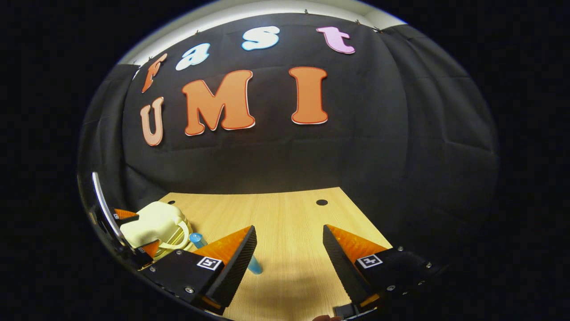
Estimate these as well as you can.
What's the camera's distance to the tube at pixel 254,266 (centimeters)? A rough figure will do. 25 centimetres.
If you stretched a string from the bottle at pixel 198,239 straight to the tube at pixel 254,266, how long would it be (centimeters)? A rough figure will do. 15 centimetres.
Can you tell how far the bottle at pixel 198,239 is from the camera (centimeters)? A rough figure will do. 24 centimetres.
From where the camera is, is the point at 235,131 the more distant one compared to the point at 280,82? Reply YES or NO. YES.
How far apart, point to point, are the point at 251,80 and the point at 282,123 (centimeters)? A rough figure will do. 26 centimetres.
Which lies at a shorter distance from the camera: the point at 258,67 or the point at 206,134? The point at 258,67.
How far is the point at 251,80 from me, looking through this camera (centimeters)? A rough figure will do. 50 centimetres.
